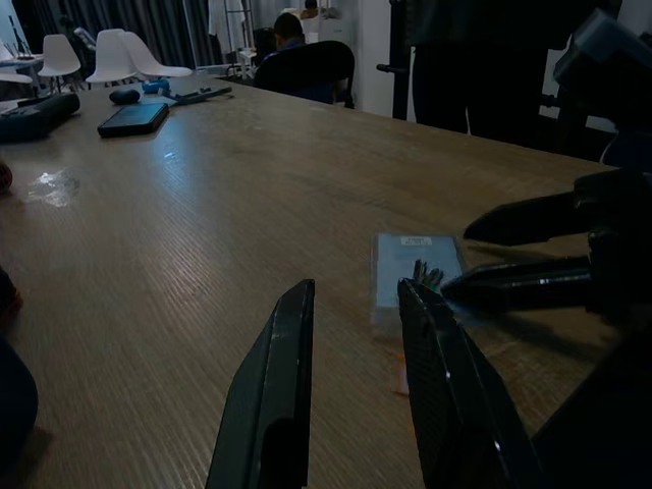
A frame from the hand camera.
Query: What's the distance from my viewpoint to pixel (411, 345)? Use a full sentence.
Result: The distance between the lens and pixel (411, 345) is 3.8 inches.
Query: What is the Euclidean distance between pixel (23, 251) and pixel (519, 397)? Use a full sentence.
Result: Pixel (23, 251) and pixel (519, 397) are 13.7 inches apart.
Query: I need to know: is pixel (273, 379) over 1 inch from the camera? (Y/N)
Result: Y
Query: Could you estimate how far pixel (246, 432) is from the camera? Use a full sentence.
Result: Measured from the camera, pixel (246, 432) is 2.5 inches away.
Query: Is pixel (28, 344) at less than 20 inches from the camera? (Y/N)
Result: Y
